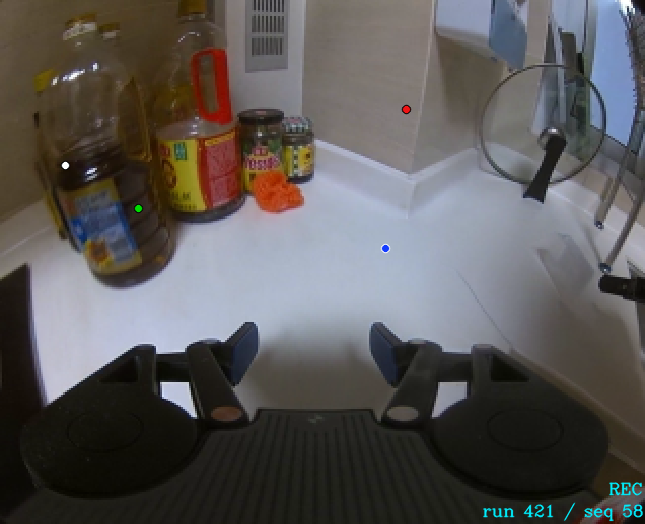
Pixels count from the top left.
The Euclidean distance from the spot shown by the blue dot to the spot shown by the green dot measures 28 centimetres.
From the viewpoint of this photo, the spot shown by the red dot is 35 centimetres away.
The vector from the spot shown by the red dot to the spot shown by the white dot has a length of 40 centimetres.
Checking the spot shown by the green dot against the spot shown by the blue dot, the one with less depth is the spot shown by the green dot.
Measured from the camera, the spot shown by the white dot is 20 centimetres away.
